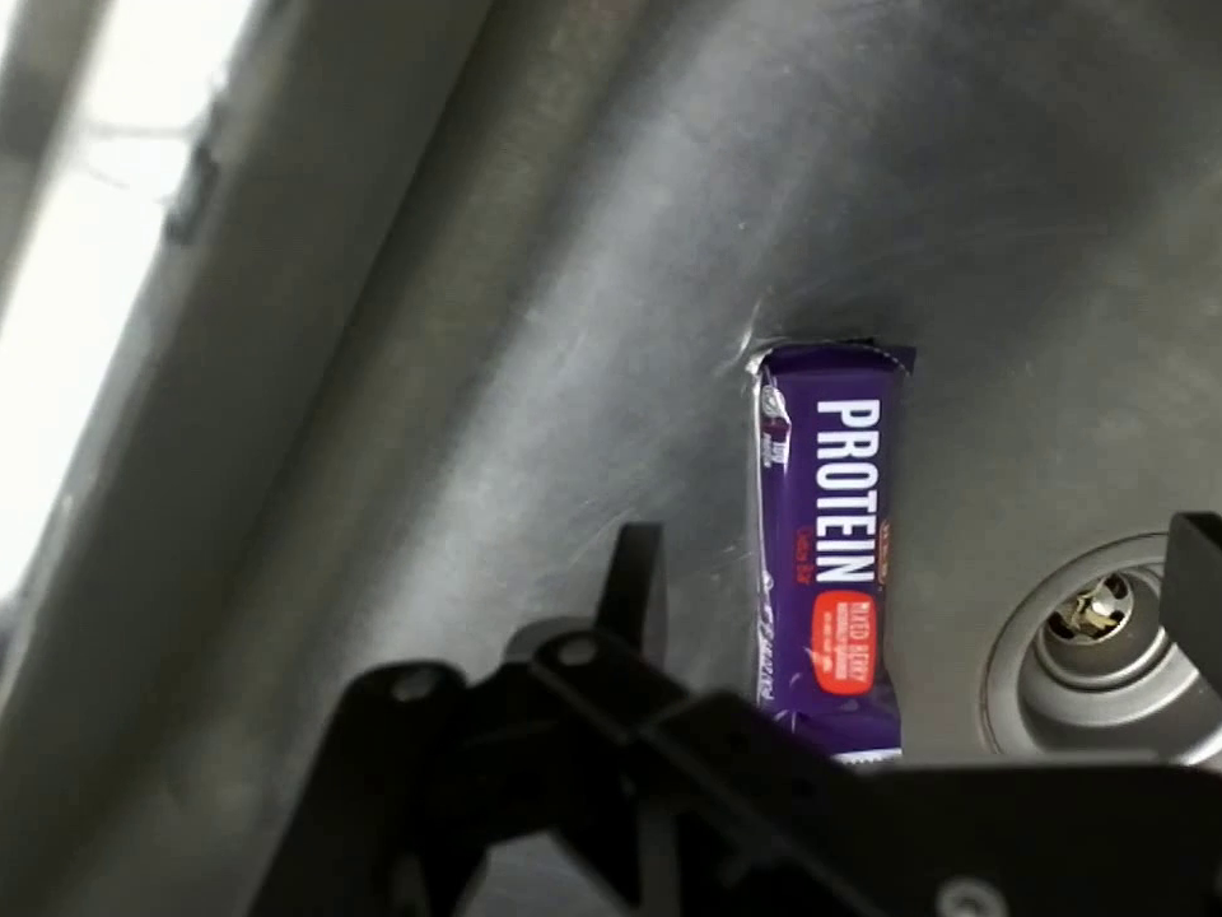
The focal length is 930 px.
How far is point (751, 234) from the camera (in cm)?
25.6
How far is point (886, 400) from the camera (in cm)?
25.9
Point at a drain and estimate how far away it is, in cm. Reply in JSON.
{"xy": [1095, 685], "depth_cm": 33.7}
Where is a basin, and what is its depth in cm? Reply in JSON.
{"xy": [1174, 208], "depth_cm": 26.4}
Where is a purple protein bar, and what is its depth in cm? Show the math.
Pixel: (829, 383)
Edge pixels: (760, 548), (888, 553)
Size in the image = √((888 − 760)² + (553 − 548)²) = 128 px
Physical size ≈ 3.8 cm
Depth = focal length × physical size ÷ size in the image = 930 × 3.8 ÷ 128 = 27.6 cm
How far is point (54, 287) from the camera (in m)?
0.13
